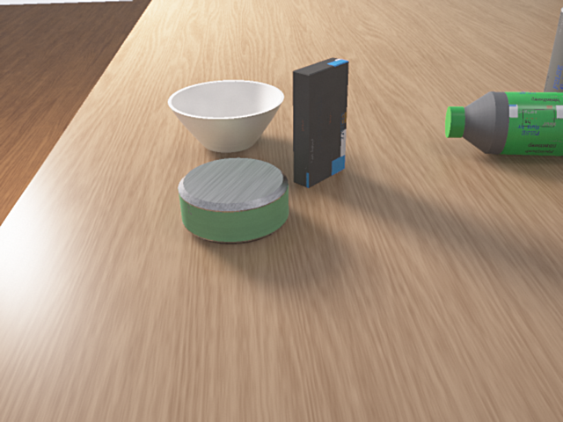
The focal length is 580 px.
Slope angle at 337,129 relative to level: 90°
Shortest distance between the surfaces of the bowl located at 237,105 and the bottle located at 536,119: 15.9 cm
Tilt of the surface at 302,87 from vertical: 0°
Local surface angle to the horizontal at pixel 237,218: 90°
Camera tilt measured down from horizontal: 30°
